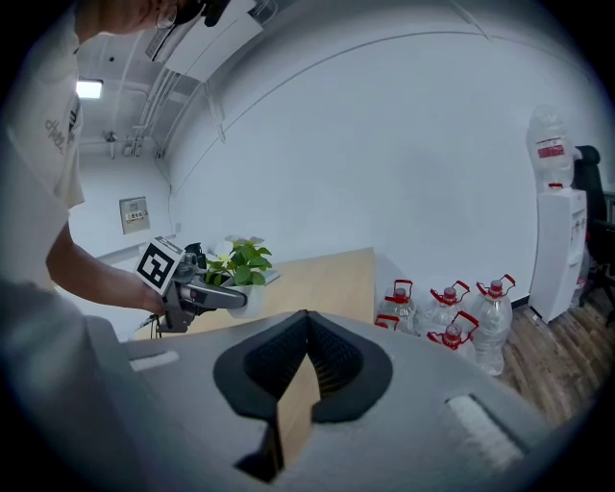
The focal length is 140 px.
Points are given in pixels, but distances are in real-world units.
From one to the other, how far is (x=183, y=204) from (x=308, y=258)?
2153 millimetres

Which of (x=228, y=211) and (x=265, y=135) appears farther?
(x=228, y=211)

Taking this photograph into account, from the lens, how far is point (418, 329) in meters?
0.521

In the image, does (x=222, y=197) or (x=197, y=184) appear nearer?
(x=222, y=197)

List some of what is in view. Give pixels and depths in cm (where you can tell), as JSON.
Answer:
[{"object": "plant", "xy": [245, 261], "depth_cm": 23.8}, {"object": "white water dispenser", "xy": [555, 239]}]

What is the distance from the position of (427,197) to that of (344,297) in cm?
71.4

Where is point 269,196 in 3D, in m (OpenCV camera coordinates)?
(-0.298, -0.356, 1.060)

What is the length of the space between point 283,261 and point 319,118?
106.3cm

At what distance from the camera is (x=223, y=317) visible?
0.470 metres

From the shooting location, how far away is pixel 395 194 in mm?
713

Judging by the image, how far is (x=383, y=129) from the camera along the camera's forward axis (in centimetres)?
63.6

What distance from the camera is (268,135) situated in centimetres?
93.2

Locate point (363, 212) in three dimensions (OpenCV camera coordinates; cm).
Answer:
(32.3, -17.7, 81.1)

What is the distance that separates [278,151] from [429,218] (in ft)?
3.501

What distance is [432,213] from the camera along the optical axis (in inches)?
25.51

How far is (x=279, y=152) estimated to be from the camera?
3.066ft

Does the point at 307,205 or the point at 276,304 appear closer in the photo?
the point at 276,304

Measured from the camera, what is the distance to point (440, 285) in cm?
68.8
